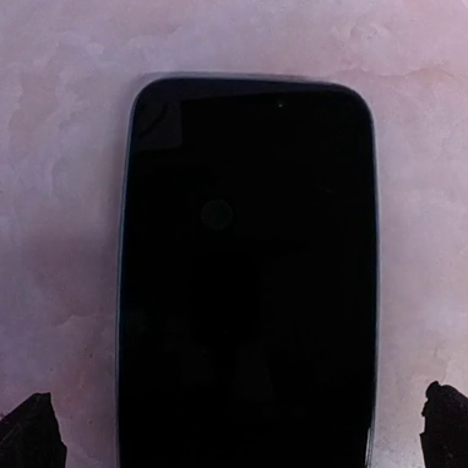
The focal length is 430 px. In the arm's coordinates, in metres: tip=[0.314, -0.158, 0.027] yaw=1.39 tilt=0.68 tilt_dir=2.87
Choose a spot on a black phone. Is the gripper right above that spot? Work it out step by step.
Black phone: at (248, 305)
Spot straight below the gripper: (238, 406)
Offset right in the picture ≈ 0.003 m
Offset up in the picture ≈ 0.028 m
Picture right, in the arm's axes = (cos(yaw), sin(yaw)) = (cos(1.39), sin(1.39)) = (0.180, 0.984)
Picture up, in the arm's axes = (-sin(yaw), cos(yaw)) = (-0.984, 0.180)
Move = offset right * picture right + offset up * picture up = 0.003 * (0.180, 0.984) + 0.028 * (-0.984, 0.180) = (-0.027, 0.008) m
New position = tip + move = (0.314, -0.158) + (-0.027, 0.008) = (0.287, -0.150) m
Distance to move = sqrt((-0.027)^2 + 0.008^2) = 0.028 m
Lined up (within 0.02 m)? 0.028 >= 0.02, so no
